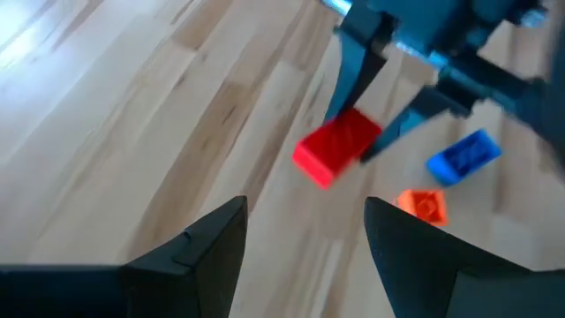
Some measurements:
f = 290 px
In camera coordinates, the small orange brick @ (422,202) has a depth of 0.261 m.
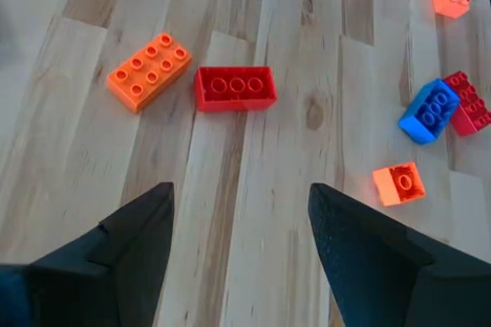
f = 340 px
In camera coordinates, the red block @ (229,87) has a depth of 0.278 m.
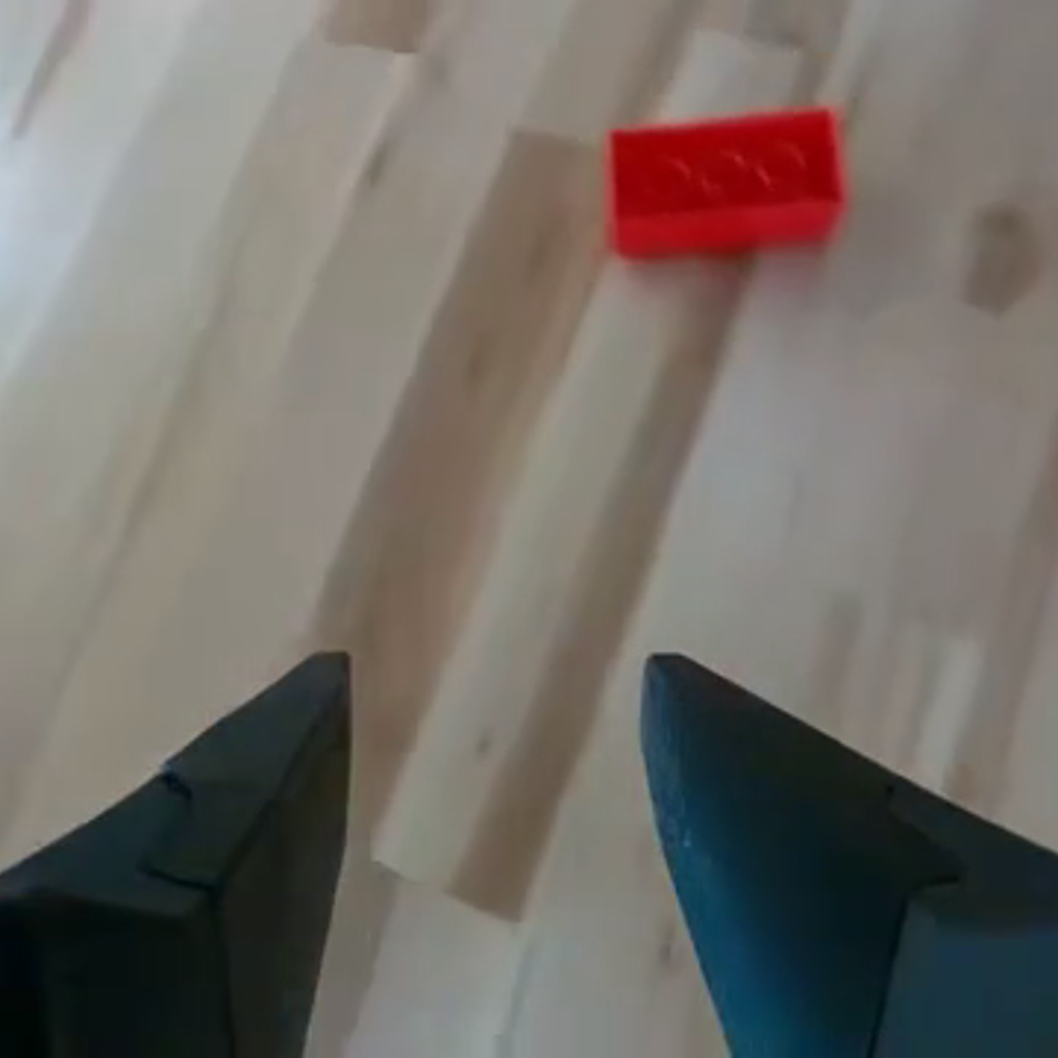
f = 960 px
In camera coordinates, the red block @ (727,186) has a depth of 0.270 m.
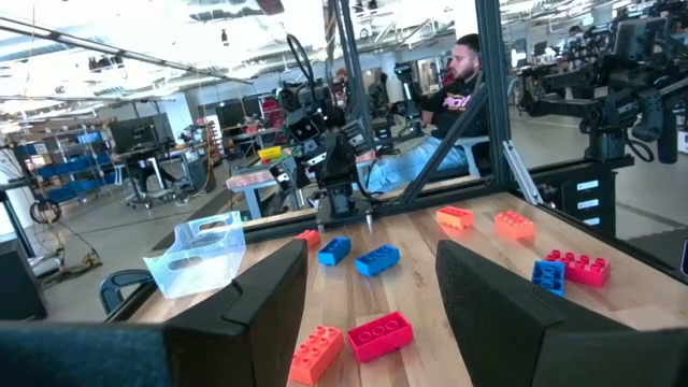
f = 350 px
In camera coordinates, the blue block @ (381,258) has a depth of 0.533 m.
